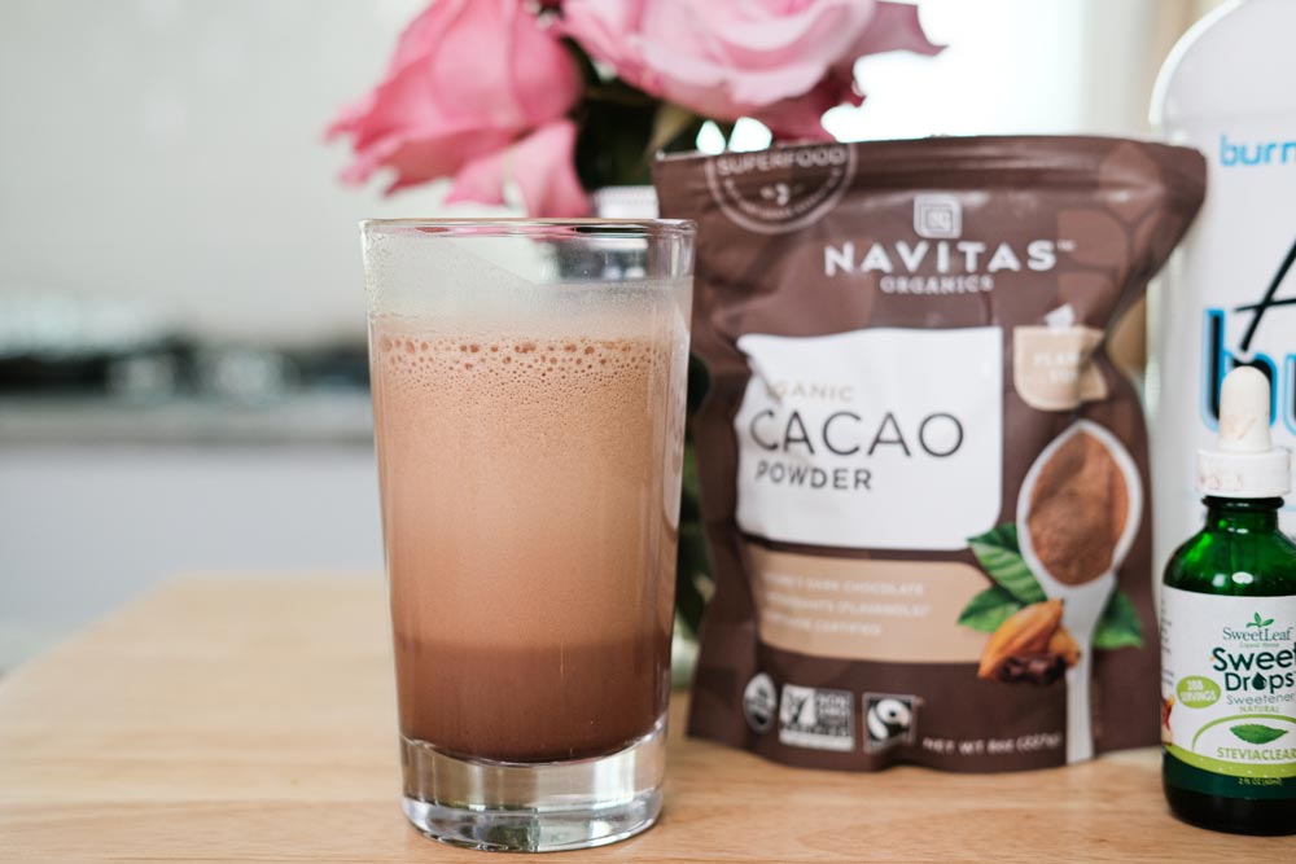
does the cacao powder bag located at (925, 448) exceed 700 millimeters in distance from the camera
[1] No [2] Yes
[1] No
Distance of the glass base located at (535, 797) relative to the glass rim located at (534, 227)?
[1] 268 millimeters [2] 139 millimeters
[2] 139 millimeters
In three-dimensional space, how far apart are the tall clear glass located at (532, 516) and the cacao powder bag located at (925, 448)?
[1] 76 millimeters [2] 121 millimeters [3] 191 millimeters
[2] 121 millimeters
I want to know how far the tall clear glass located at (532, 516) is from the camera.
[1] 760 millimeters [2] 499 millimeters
[2] 499 millimeters
